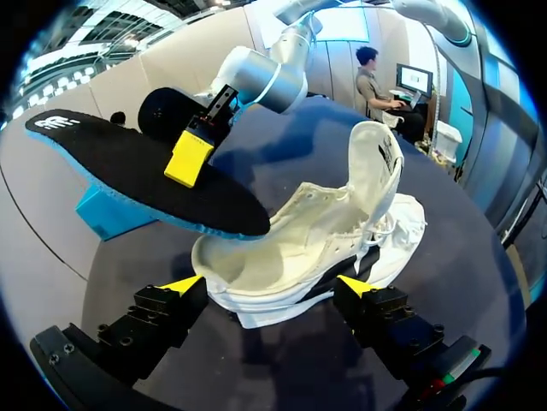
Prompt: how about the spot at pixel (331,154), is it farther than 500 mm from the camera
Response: no

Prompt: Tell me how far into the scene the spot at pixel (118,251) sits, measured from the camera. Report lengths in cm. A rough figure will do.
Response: Depth: 32 cm.

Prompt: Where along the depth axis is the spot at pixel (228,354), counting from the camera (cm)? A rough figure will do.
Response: About 16 cm.

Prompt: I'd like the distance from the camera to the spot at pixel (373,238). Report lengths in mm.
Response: It's 150 mm away.

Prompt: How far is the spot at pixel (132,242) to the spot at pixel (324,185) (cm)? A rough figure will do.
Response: Roughly 44 cm.

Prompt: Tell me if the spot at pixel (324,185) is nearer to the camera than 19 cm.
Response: no

